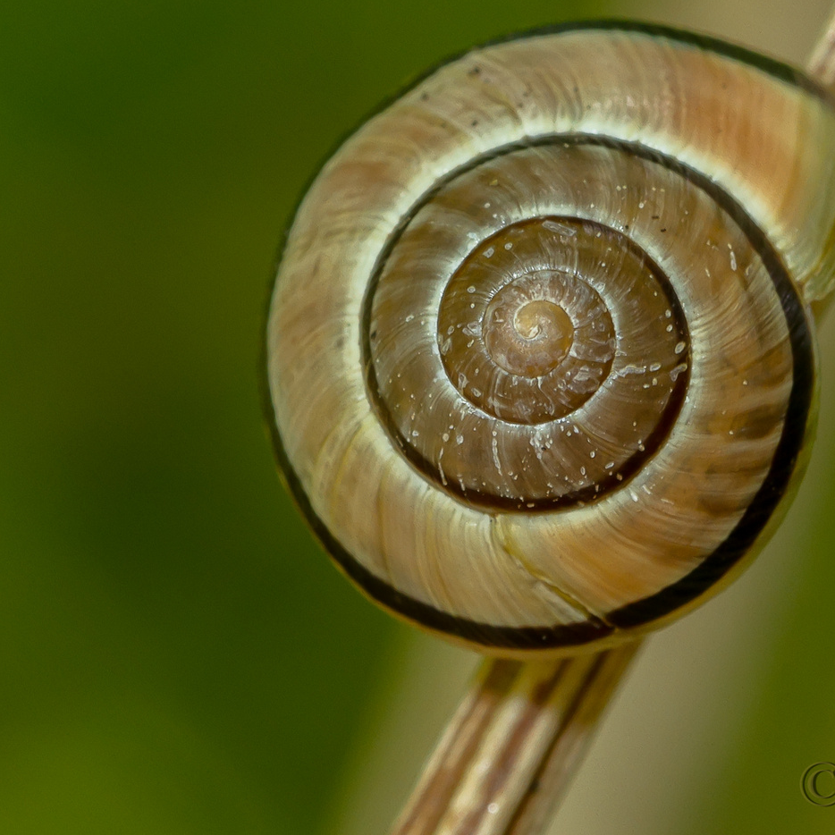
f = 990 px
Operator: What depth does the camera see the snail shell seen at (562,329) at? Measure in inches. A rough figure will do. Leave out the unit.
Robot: 1
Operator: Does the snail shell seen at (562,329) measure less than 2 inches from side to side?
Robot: Yes
